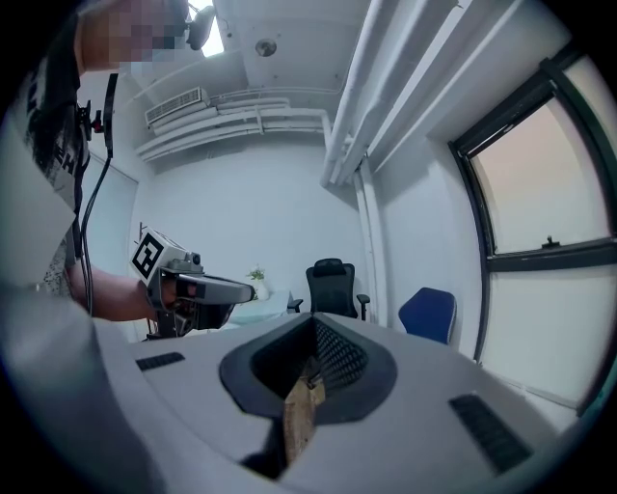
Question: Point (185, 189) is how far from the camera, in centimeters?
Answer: It's about 160.5 cm away.

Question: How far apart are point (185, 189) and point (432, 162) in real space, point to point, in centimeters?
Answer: Best guess: 272.3 cm.

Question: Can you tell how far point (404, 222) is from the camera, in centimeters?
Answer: 110.8 cm, roughly.

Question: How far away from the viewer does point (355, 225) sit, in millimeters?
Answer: It's about 1766 mm away.

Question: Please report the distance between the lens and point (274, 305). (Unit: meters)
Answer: I'd say 1.125 m.

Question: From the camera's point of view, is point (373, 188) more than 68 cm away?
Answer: Yes.

